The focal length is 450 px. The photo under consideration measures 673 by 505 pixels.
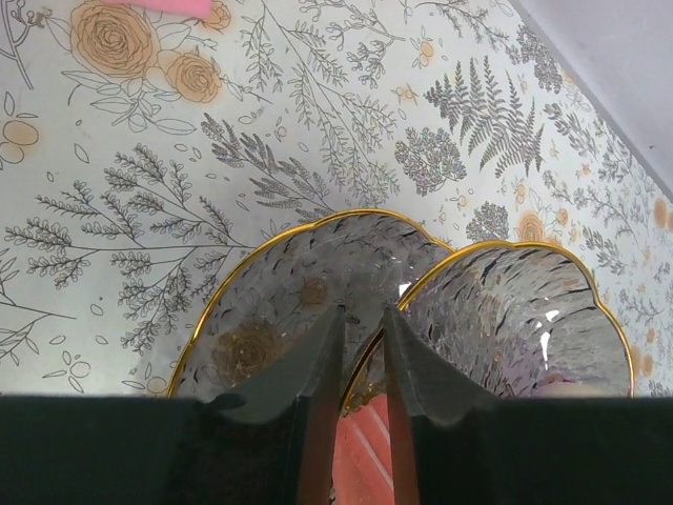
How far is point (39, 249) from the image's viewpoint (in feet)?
0.720

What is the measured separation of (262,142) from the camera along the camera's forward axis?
0.277m

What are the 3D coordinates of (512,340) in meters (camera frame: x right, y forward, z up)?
(0.086, 0.215, -0.043)

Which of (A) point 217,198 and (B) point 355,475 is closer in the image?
(B) point 355,475

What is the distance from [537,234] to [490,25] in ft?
0.637

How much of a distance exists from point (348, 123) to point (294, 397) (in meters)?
0.259

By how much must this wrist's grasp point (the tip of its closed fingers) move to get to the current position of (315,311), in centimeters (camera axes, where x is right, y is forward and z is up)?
(-2.2, 14.5, -1.8)

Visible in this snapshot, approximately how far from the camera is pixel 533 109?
420mm

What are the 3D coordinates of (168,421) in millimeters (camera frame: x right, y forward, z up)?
(-12, 34, -12)

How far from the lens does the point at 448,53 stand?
361 mm

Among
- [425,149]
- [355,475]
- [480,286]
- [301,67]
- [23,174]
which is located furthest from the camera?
[425,149]

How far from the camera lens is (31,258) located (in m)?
0.218

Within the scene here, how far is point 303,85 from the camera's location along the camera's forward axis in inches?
11.47

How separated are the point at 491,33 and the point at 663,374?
0.503 m

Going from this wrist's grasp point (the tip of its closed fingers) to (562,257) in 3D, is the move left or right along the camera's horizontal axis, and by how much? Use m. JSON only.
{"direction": "right", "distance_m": 0.094}

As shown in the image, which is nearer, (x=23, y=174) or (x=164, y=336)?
(x=23, y=174)

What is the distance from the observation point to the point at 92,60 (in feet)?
0.759

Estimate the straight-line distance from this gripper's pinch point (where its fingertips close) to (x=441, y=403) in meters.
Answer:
0.079

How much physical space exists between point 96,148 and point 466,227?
267mm

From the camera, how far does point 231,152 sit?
0.267m

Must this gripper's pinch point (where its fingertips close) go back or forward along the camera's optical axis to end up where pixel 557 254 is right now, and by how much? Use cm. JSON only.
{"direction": "forward", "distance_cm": 5.0}

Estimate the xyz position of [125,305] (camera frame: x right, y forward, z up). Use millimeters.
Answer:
(-107, 238, -27)

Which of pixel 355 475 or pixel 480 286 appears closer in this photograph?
pixel 355 475

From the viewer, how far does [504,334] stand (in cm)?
21.1

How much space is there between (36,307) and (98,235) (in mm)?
42

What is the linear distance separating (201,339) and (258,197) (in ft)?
0.289

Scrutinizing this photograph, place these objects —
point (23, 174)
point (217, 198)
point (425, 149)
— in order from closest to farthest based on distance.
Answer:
point (23, 174)
point (217, 198)
point (425, 149)
